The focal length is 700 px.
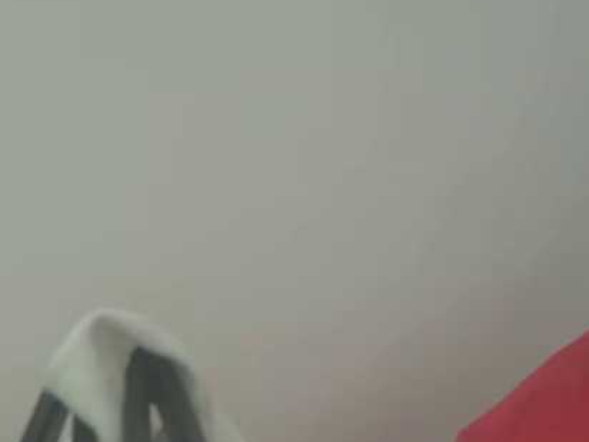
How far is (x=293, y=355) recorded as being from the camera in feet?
1.070

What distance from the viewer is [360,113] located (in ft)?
1.061

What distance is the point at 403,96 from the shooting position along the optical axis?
1.090ft

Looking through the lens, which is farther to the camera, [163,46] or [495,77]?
[495,77]

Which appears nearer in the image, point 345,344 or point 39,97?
point 39,97

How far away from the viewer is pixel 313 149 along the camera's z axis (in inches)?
12.40

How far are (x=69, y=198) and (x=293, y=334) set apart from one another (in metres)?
0.121

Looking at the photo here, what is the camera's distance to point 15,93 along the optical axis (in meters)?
0.252

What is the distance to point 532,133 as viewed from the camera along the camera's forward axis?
37.1cm

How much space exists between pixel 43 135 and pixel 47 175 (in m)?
0.015

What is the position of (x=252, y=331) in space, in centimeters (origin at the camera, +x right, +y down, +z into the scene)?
(-1.9, 4.9, 31.4)

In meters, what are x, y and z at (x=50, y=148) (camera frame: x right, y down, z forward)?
(-0.093, -0.029, 0.261)

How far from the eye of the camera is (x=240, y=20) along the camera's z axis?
11.44 inches

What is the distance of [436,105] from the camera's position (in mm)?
341

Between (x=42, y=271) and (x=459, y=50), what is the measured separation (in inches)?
8.23

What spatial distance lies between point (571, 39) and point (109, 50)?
0.223m

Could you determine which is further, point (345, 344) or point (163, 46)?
point (345, 344)

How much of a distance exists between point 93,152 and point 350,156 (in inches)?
4.54

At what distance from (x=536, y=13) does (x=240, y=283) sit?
7.27 inches

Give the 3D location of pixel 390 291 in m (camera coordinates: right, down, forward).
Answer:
(0.046, 0.035, 0.357)

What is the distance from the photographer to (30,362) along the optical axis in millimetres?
268
